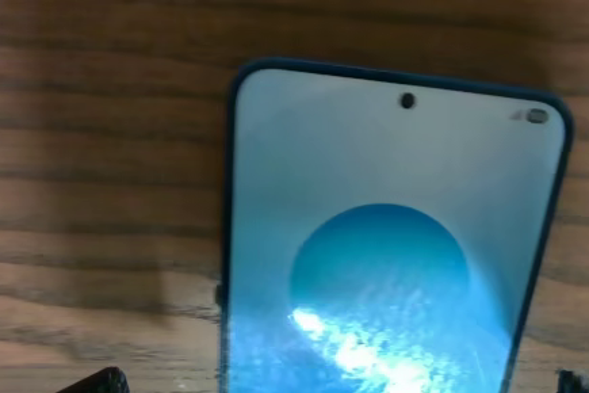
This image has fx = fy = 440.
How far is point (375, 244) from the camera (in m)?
0.106
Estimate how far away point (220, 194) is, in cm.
10.8
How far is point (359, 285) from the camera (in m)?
0.109
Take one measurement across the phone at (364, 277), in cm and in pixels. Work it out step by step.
Actual span ≈ 7.9 cm
Edge pixels: (225, 272), (532, 285)
Span in pixels = √((532 - 225)² + (285 - 272)²) = 307 px
